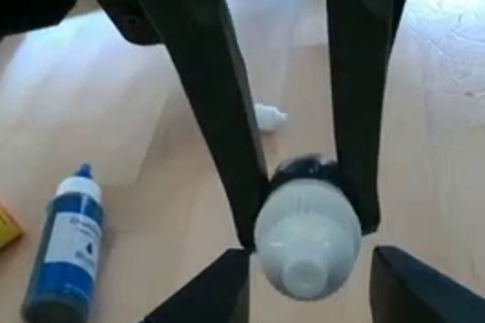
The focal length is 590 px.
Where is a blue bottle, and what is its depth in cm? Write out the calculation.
Location: (68, 254)
Endpoints: (40, 242), (98, 257)
Apparent size = sqrt((98 - 40)^2 + (257 - 242)^2) = 60 px
Physical size ≈ 3.3 cm
Distance from the camera = focal length * physical size / apparent size = 590 * 3.3 / 60 = 32.5 cm
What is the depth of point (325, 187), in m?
0.108
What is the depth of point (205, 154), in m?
0.394
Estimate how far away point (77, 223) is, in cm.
33.7
